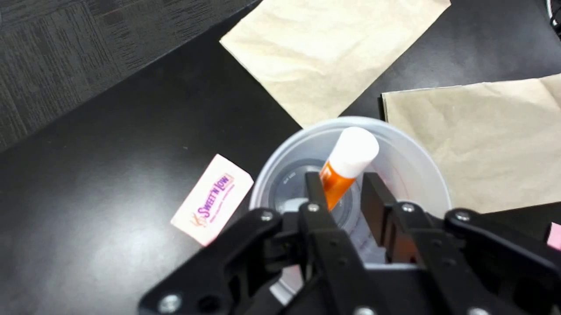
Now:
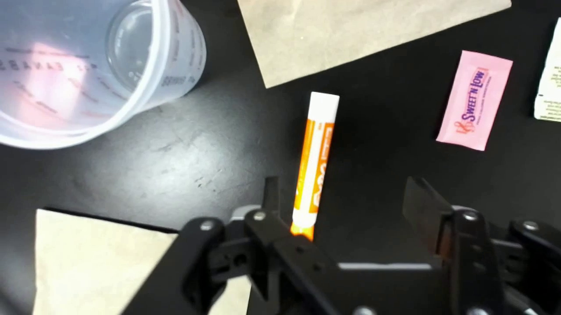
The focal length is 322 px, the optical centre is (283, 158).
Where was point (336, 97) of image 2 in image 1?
hidden
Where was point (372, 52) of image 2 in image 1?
[485, 212]
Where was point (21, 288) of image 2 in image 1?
out of view
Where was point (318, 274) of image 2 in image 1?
on the gripper
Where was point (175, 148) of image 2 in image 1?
hidden
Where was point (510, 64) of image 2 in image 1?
out of view
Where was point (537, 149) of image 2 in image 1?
out of view
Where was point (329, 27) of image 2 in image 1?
[455, 187]
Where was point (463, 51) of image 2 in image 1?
[551, 224]
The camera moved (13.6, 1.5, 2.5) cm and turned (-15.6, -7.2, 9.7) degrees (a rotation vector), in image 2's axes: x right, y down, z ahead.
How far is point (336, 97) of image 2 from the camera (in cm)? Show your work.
In image 1: hidden, so can't triangulate
Depth by eye ≈ 21.2 cm
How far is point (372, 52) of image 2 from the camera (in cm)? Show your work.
In image 1: (485, 212)
Lens distortion: small
Corrected for the turn = (485, 212) rotated by (15.6, 7.2, -9.7) degrees = (547, 83)
Parallax in x = 547 - 372 = 175 px
Pixels from centre = 547 - 283 = 264 px
Depth = (focal length * move right - pixels from centre * move ahead) / parallax = (322 * 13.6 - 264 * 2.5) / 175 = (4379.2 - 660) / 175 = 3719.2 / 175 = 21.3 cm
